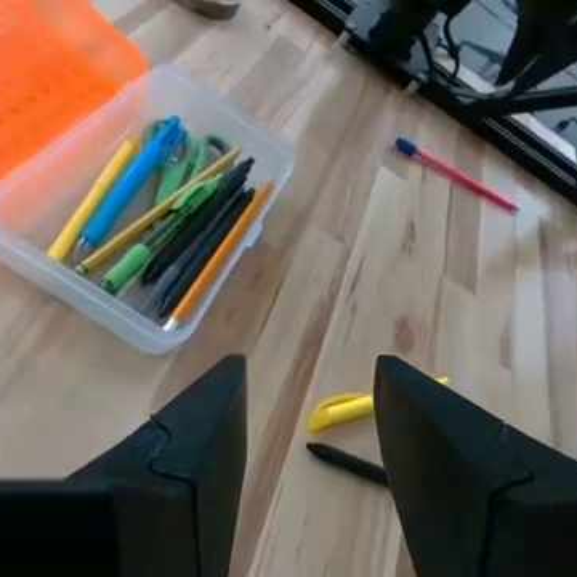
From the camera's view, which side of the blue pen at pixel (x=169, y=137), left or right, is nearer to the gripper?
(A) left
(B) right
B
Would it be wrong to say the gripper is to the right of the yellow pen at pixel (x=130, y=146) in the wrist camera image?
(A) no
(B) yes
A
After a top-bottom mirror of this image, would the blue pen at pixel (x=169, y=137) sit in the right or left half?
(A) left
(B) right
A
